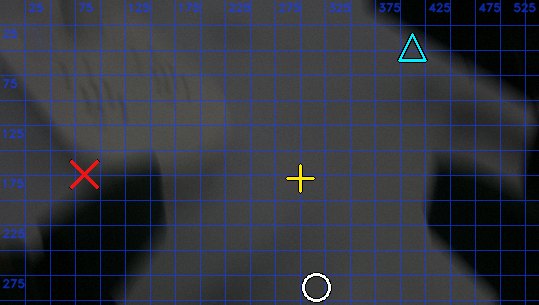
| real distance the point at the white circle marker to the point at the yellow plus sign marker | 7.8 centimeters |
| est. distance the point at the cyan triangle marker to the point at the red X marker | 51.0 centimeters |
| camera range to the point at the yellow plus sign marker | 21.1 centimeters |
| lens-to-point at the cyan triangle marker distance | 47.1 centimeters |
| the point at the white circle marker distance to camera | 16.1 centimeters |
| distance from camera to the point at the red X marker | 14.7 centimeters |
